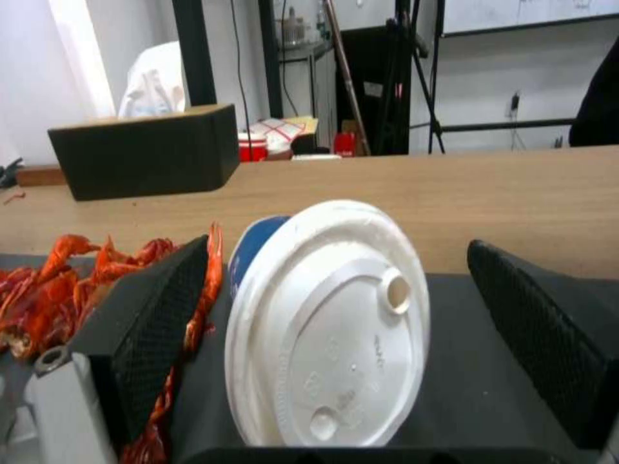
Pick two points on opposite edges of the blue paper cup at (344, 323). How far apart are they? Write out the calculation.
True span ≈ 8.6 cm
Edge pixels: (228, 322), (430, 324)
Apparent span = √((430 − 228)² + (324 − 322)²) = 202 px
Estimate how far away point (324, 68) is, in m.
1.78
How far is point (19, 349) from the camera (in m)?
0.20
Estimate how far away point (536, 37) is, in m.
2.02
